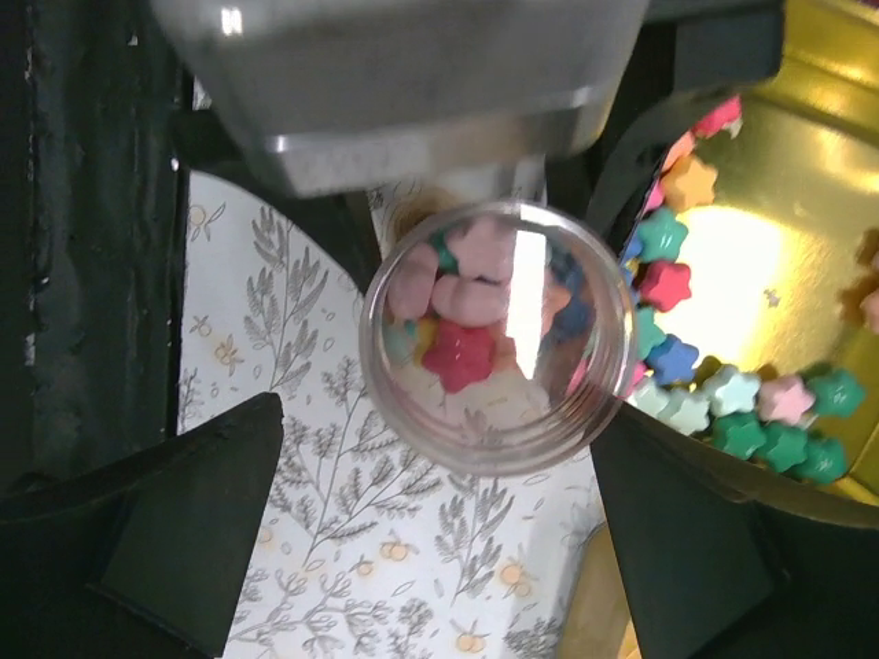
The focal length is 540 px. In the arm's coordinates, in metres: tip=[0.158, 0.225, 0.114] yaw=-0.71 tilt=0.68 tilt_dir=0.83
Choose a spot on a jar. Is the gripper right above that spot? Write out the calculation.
Jar: pixel (499, 326)
Where the gripper would land: (435, 404)
Error right in the picture ≈ 0.022 m
Error up in the picture ≈ 0.015 m
Picture right, in the arm's axes = (cos(yaw), sin(yaw)) = (cos(-0.71), sin(-0.71)) = (0.758, -0.652)
Picture up, in the arm's axes = (-sin(yaw), cos(yaw)) = (0.652, 0.758)
Move = error right × picture right + error up × picture up = 0.022 × (0.758, -0.652) + 0.015 × (0.652, 0.758) = (0.026, -0.003) m
Goal = tip + move = (0.158, 0.225) + (0.026, -0.003) = (0.184, 0.222) m
Length of the move = √(0.026² + (-0.003)²) = 0.026 m
Lined up (within 0.02 m)? 0.026 ≥ 0.02, so no
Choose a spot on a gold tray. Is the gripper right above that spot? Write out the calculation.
Gold tray: pixel (783, 247)
Where the gripper would land: (435, 404)
Error right in the picture ≈ 0.158 m
Error up in the picture ≈ 0.038 m
Picture right, in the arm's axes = (cos(yaw), sin(yaw)) = (cos(-0.71), sin(-0.71)) = (0.758, -0.652)
Picture up, in the arm's axes = (-sin(yaw), cos(yaw)) = (0.652, 0.758)
Move = error right × picture right + error up × picture up = 0.158 × (0.758, -0.652) + 0.038 × (0.652, 0.758) = (0.145, -0.074) m
Goal = tip + move = (0.158, 0.225) + (0.145, -0.074) = (0.303, 0.151) m
Length of the move = √(0.145² + (-0.074)²) = 0.163 m
Lined up (within 0.02 m)? 0.163 ≥ 0.02, so no
